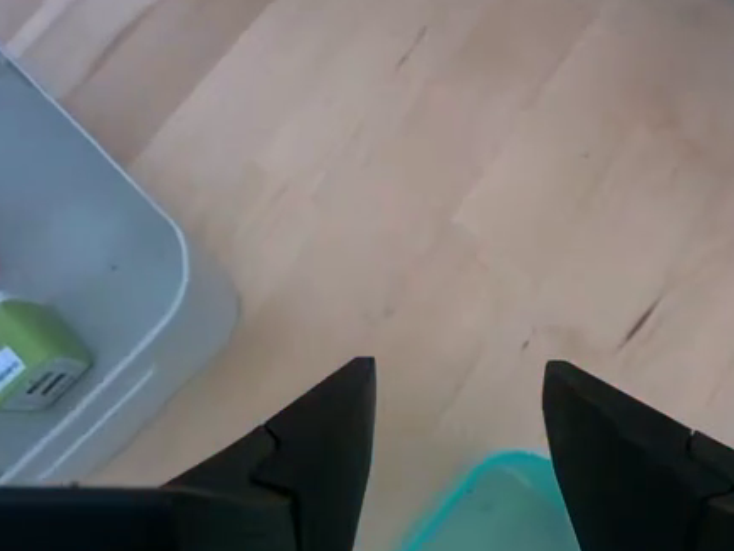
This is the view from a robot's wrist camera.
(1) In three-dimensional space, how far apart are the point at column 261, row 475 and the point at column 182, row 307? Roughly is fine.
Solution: 5 inches
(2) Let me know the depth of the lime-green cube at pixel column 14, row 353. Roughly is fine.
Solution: 9 inches
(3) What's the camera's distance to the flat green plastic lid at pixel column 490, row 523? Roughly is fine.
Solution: 9 inches
